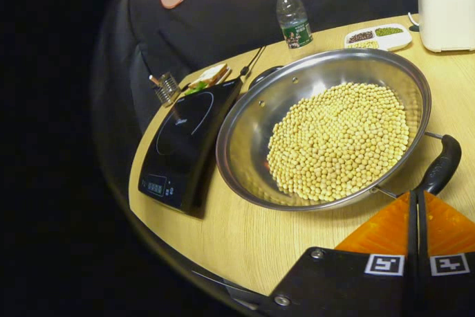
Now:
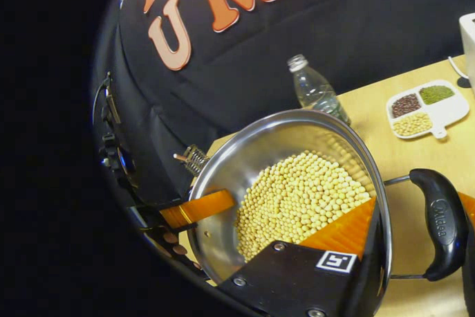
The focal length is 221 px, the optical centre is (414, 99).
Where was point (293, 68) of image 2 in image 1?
out of view
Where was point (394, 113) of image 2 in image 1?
[350, 41]
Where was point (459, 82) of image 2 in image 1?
[411, 27]
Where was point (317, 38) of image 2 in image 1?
out of view
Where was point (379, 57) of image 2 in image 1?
[349, 9]
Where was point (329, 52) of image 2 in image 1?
out of view
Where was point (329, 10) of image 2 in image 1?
out of view
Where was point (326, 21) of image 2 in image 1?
out of view
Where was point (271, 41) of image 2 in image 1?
out of view
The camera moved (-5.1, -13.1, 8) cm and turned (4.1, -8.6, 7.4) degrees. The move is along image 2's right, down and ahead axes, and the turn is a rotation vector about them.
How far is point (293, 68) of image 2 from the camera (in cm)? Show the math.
In image 1: out of view, so can't triangulate
Depth by eye ≈ 30.1 cm
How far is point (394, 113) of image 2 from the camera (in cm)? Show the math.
In image 1: (350, 41)
Lens distortion: too large to triangulate
Depth by eye ≈ 44.9 cm
